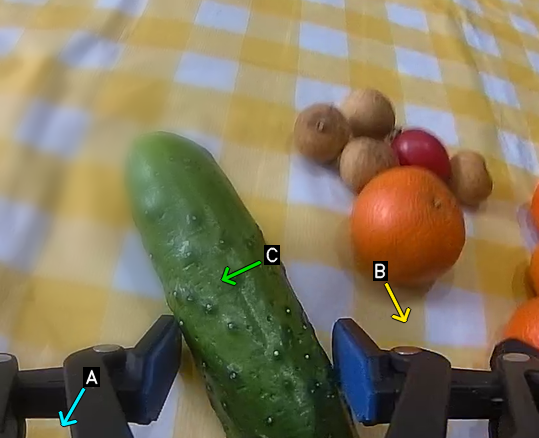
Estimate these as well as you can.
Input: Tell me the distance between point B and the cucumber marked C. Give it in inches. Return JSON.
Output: {"value_in": 3.6}
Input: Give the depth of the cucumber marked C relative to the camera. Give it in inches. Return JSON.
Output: {"value_in": 5.4}
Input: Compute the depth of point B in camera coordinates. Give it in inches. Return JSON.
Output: {"value_in": 7.7}
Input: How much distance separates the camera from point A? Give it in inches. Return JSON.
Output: {"value_in": 5.7}
